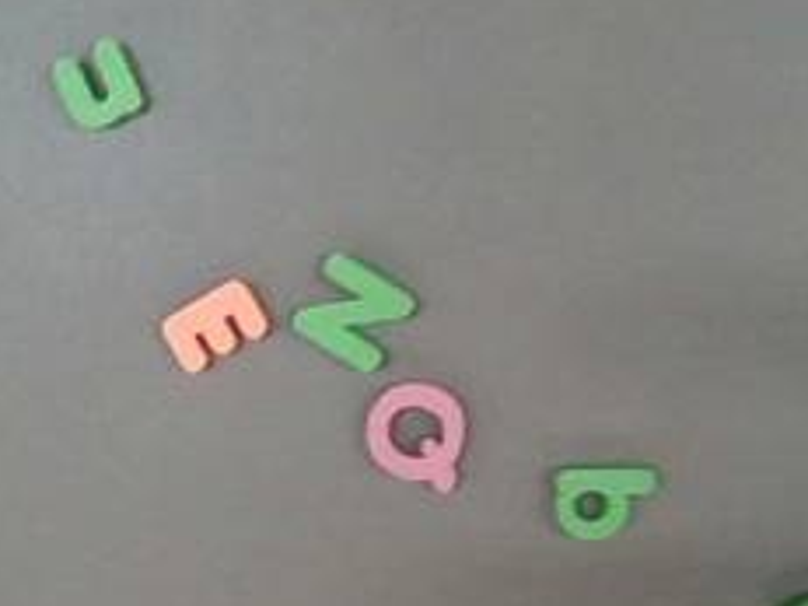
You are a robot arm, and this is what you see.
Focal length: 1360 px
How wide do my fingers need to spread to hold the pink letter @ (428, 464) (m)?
0.033 m
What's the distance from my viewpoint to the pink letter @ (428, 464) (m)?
0.454 m
